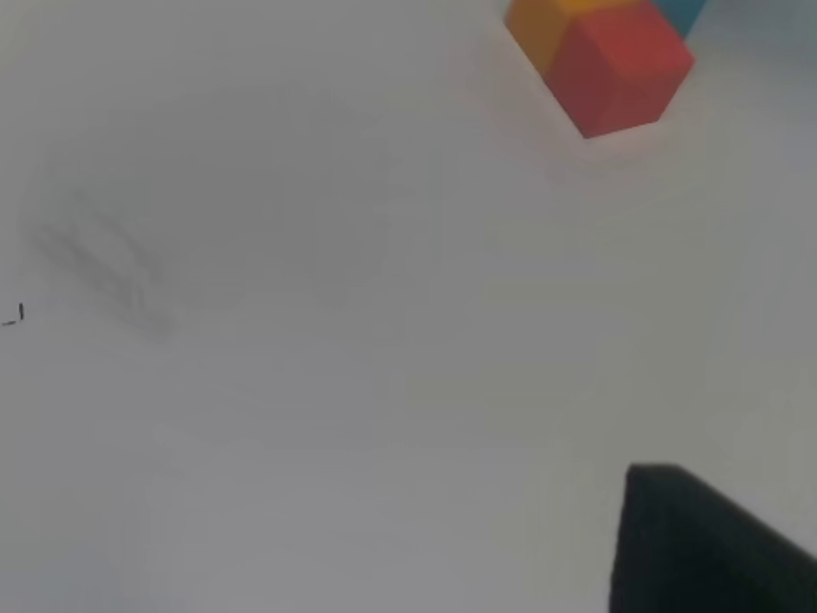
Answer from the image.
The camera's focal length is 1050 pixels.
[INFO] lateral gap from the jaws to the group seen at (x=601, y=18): Right 13 cm.
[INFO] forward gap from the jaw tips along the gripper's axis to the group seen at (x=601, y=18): 34 cm.
